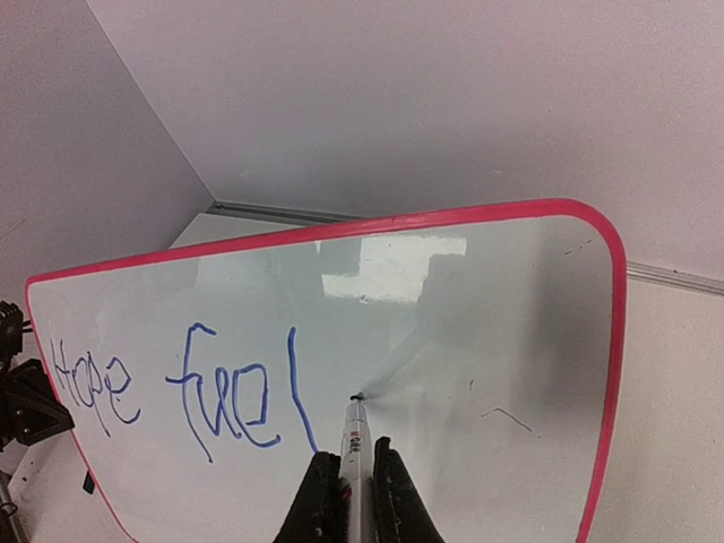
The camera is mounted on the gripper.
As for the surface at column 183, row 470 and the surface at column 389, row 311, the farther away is the surface at column 183, row 470.
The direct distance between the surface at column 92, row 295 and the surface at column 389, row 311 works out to 19.8cm.
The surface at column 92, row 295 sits 21.7cm from the camera.
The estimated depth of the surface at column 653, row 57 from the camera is 21.5cm.
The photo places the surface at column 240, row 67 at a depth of 46.3cm.
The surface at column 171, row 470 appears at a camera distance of 23.2cm.
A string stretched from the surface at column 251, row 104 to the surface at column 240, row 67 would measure 6.3cm.
